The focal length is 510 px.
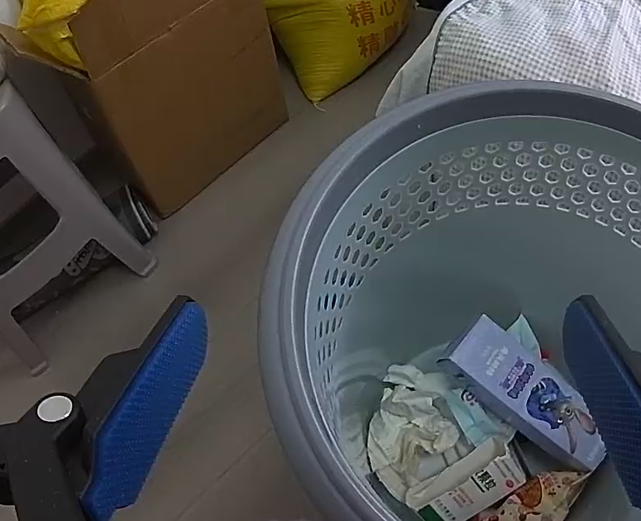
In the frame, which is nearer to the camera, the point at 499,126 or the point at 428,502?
the point at 499,126

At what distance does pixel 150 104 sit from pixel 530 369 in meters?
0.79

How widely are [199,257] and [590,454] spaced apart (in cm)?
85.2

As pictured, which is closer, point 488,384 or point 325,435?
point 325,435

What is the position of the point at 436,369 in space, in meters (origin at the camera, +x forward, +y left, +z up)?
(0.419, -0.096, -0.094)

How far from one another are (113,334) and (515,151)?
892mm

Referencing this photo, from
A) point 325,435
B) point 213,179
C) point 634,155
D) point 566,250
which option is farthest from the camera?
point 213,179

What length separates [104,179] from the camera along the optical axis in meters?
1.13

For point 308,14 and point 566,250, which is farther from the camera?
point 308,14

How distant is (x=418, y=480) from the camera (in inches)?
14.22

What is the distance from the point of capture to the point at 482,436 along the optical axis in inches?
14.05

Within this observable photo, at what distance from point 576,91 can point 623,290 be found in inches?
5.74

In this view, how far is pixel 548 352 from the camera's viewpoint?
0.40 m

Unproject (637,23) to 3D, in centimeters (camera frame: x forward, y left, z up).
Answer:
(44.7, -35.6, 25.9)

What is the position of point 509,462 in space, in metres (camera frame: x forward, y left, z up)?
(0.328, -0.129, -0.150)

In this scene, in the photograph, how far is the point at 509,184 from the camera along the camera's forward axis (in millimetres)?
296

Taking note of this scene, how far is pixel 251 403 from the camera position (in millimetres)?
860

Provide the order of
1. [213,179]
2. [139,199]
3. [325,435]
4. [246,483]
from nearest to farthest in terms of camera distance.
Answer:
1. [325,435]
2. [246,483]
3. [139,199]
4. [213,179]

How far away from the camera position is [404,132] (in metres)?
0.24

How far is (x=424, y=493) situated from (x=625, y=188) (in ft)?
0.83

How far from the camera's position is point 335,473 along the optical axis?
0.494ft

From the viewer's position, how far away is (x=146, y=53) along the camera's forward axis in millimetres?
787

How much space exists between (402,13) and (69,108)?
2.851 ft
